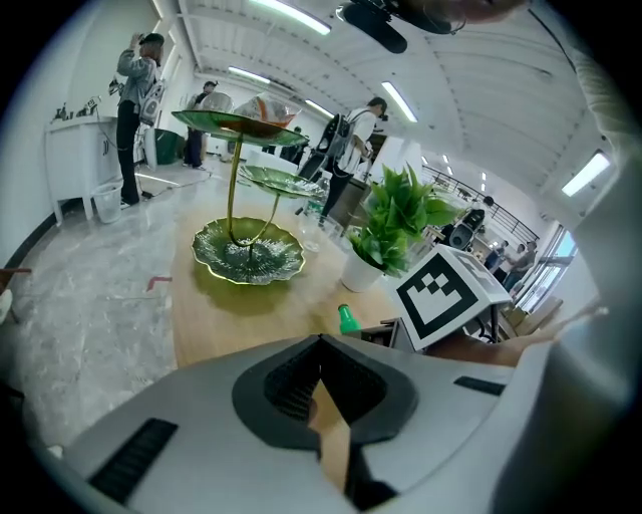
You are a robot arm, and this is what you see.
Where along the depth axis is the lowest dish located at (249,252), counting from the camera?
=> Roughly 33.5 centimeters.
Does the spot at (443,149) appear deeper in the image than the spot at (219,287)? (Y/N)
=> Y.
Say which is nearer to the lens: the spot at (346,352) or the spot at (188,185).
=> It's the spot at (346,352).
How far off is the spot at (324,326) from whoever took this picture?
=> About 27.2 centimeters.
Work out how far the spot at (398,361) is from the camera's viewpoint.
=> Depth: 6.3 centimeters.
what is distance between the lowest dish located at (249,252) and the spot at (346,352)
=> Somewhere around 31.9 centimeters.
Please report the distance between the lens and the spot at (301,286).
=> The depth is 33.5 centimeters.
